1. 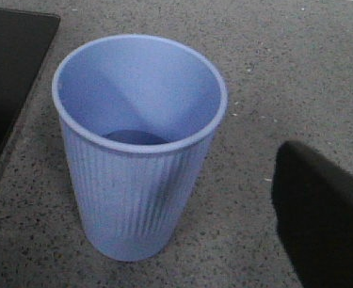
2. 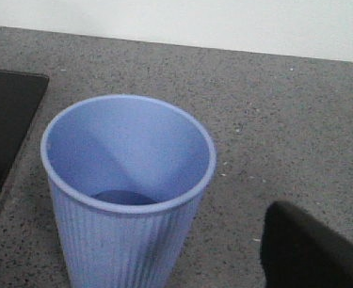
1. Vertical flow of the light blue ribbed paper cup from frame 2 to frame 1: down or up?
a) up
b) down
a
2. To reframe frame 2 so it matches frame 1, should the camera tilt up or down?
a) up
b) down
b
